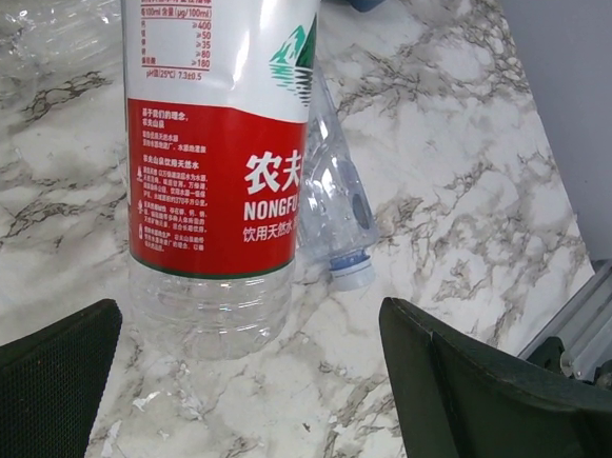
How far apart are the jaw tips and the bottle at (218, 45)?
a. 79 mm
b. 162 mm
a
